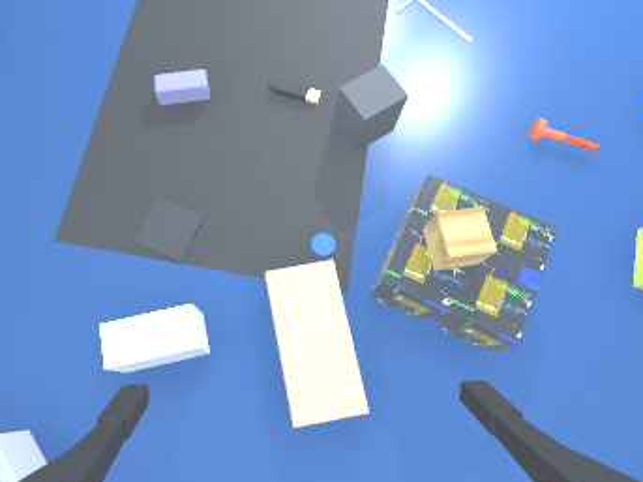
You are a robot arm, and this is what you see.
Q: How far am I from the box seen at [471, 291], measured at the fingertips, in millimeters?
A: 228
Q: how far is the hand from the box seen at [315, 344] at the finger tips
Give it in millimeters.
A: 201
Q: How far across, left or right, is the cube seen at [460, 239] from the jaws, in millimeters? Use signs: + is right.
A: +118
Q: I need to point straight at the block seen at [368, 107]. How much left/right, how much up/down, in millimeters? Use signs: + is right and down.
A: +69, -138
Q: How far in front of the end effector tip, along its axis, is the coin, in millimeters?
A: 250
Q: Tell the distance of the fingers tips to the block seen at [154, 338]. Give it in millimeters.
A: 200
